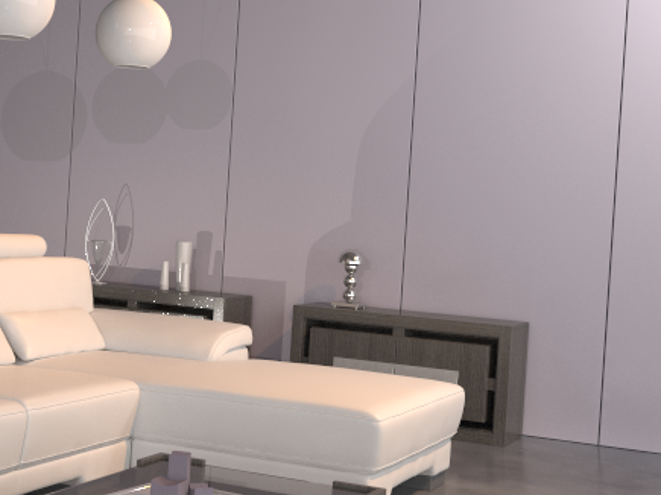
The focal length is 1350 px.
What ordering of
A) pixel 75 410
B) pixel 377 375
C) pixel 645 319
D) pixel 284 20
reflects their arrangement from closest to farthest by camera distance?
pixel 75 410 → pixel 377 375 → pixel 645 319 → pixel 284 20

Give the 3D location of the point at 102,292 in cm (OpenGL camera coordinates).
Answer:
(-120, -24, -705)

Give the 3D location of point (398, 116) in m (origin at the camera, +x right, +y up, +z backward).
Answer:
(0.34, 0.67, -6.91)

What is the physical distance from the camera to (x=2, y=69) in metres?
7.74

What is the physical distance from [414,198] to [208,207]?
3.75 ft

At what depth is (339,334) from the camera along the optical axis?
6.58 m

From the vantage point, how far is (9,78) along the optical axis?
25.3 feet

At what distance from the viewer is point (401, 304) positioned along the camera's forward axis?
692 cm

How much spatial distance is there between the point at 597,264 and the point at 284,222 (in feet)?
5.26

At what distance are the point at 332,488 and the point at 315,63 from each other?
3692 millimetres

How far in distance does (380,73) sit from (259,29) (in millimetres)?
727

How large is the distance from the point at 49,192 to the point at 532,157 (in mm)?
2754

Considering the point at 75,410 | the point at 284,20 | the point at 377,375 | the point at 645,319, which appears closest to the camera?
the point at 75,410

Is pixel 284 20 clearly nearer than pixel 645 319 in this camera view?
No

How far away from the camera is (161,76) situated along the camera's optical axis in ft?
24.2

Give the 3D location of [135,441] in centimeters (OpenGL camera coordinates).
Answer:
(-69, -69, -474)

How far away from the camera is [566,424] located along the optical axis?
6641 millimetres

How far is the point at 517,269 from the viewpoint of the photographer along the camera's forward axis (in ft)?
22.0

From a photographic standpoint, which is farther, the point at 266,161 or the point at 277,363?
the point at 266,161

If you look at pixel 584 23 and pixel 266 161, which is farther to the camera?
pixel 266 161

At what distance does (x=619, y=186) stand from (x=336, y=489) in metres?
3.25

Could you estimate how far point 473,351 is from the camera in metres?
6.36

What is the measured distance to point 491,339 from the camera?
6.65m
